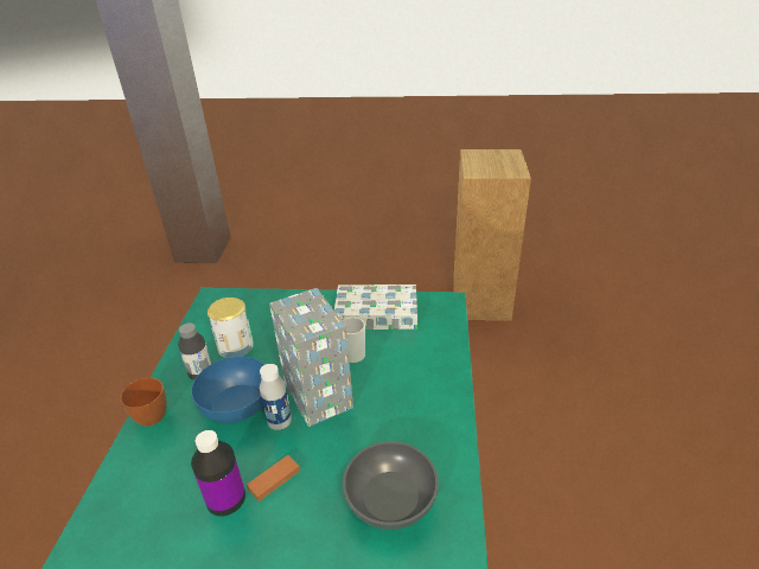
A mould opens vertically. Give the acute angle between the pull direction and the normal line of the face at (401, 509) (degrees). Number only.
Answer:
0
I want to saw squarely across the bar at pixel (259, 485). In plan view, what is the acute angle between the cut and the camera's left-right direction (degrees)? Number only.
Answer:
48
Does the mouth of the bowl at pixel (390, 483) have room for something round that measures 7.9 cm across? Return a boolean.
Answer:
true
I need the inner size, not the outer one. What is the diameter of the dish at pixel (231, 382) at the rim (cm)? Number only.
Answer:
13.9
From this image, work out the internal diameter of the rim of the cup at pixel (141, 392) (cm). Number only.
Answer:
7.0
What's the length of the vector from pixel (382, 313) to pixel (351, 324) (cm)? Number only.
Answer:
8.8
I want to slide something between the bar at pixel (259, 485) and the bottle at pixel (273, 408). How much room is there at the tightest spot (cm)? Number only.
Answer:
6.9
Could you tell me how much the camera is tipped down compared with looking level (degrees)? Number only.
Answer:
36
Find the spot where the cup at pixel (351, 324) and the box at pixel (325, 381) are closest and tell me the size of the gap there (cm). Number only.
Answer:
3.8
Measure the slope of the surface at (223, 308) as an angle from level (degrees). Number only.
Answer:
0
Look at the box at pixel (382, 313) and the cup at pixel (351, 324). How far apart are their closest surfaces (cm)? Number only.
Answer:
5.4
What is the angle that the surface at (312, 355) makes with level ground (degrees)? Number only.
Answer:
90
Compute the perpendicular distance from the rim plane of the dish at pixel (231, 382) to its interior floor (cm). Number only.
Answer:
5.3
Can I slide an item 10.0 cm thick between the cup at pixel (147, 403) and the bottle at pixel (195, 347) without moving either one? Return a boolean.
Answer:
false
